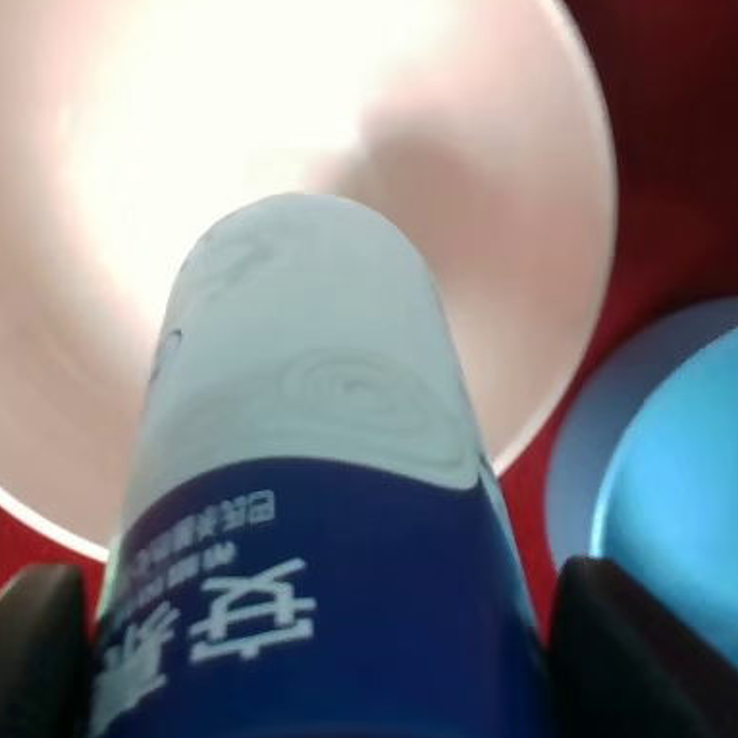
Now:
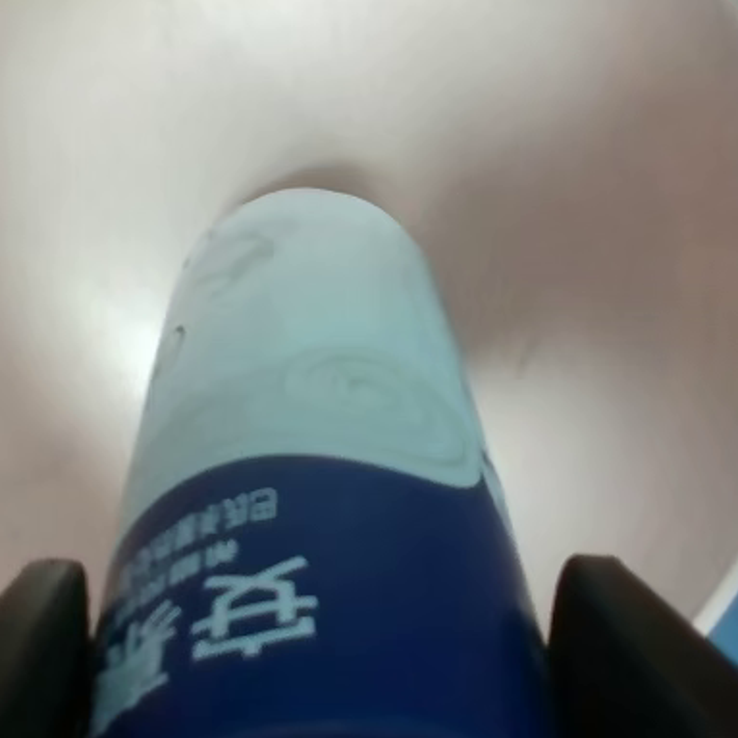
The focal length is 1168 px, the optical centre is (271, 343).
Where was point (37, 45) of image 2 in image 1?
[66, 7]
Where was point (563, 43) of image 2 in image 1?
[450, 37]
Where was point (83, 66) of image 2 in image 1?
[98, 29]
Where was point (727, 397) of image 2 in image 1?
[548, 296]
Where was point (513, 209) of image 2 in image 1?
[414, 166]
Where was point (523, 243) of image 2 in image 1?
[419, 193]
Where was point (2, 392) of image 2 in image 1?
[17, 267]
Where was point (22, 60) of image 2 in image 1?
[54, 17]
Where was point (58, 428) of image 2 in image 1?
[56, 304]
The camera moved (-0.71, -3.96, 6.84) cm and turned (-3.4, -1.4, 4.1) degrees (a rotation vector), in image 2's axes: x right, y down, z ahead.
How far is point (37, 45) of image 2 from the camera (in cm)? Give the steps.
In image 1: (66, 7)
Lens distortion: small
With the camera's turn undone = (66, 7) rotated by (3.4, 1.4, -4.1) degrees = (65, -53)
Shift in y = -53 − 45 = -98 px
Pixels from centre = -53 − 343 = -396 px
Depth = (focal length × move down − pixels from centre × move ahead) ÷ shift = (1168 × (-3.96) − (-396) × 6.84) ÷ (-98) = (-4625.28 − (-2708.64)) ÷ (-98) = -1916.64 ÷ (-98) = 19.6 cm
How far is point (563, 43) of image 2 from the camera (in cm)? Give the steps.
In image 1: (450, 37)
Lens distortion: small
With the camera's turn undone = (450, 37) rotated by (3.4, 1.4, -4.1) degrees = (457, -53)
Shift in x = 457 − 563 = -106 px
Pixels from centre = 457 − 271 = 186 px
Depth = (focal length × move right − pixels from centre × move ahead) ÷ shift = (1168 × (-0.71) − 186 × 6.84) ÷ (-106) = (-829.28 − 1272.24) ÷ (-106) = -2101.52 ÷ (-106) = 19.8 cm
